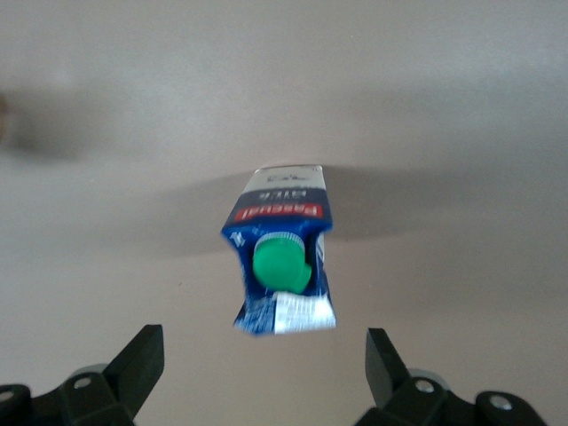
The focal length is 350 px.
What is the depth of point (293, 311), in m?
0.21
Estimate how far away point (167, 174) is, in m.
0.38
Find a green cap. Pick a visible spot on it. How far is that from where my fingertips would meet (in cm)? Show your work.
Where the fingertips would meet: at (265, 346), depth ≈ 16.4 cm
Green cap: at (280, 270), depth ≈ 19.9 cm
Ahead = object depth - fingertip depth = 19.9 - 16.4 = 3.5 cm
Right of the fingertips ≈ 0.7 cm
Down from the fingertips ≈ -3.1 cm
Distance = √(ahead² + right² + down²) = √(3.5² + 0.7² + (-3.1)²) = 4.7 cm
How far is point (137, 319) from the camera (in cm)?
44.7
